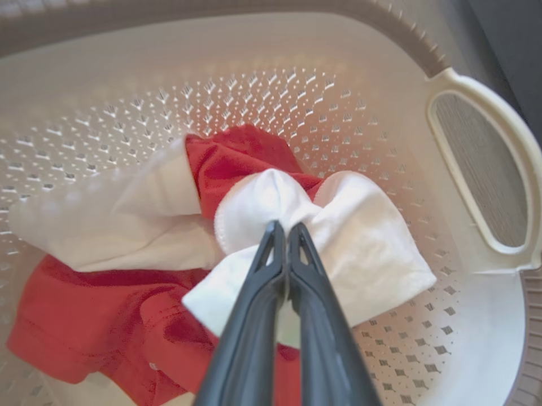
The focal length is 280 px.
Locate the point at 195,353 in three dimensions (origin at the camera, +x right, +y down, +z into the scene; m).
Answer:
(-0.042, 0.084, 0.159)

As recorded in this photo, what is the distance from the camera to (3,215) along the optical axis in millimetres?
144

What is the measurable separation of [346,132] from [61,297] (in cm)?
19.5

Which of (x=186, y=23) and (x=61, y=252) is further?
(x=61, y=252)

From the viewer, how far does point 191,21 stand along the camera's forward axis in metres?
0.11

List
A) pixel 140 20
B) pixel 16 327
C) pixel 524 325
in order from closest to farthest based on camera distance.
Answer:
pixel 140 20
pixel 524 325
pixel 16 327

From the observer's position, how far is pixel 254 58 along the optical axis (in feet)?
0.46

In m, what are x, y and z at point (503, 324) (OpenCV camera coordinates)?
(0.120, 0.064, 0.132)

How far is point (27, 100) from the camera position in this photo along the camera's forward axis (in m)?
0.11

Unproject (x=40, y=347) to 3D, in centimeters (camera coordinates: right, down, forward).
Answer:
(-12.1, 7.6, 15.3)

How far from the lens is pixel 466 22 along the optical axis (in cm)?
34.3

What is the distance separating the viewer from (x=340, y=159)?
0.19 metres

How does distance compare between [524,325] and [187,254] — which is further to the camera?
[187,254]

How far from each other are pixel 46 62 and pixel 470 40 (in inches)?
18.56

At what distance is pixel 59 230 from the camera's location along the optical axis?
0.16 metres

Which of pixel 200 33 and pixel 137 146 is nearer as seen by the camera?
pixel 200 33

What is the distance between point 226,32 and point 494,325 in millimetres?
197

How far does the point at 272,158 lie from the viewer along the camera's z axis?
0.19m

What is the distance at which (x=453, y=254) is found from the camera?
152 millimetres

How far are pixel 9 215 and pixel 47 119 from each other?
2.54 inches

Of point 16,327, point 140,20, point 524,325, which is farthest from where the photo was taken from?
point 16,327

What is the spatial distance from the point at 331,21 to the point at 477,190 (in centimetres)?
34.1

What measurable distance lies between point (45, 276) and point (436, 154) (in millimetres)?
231
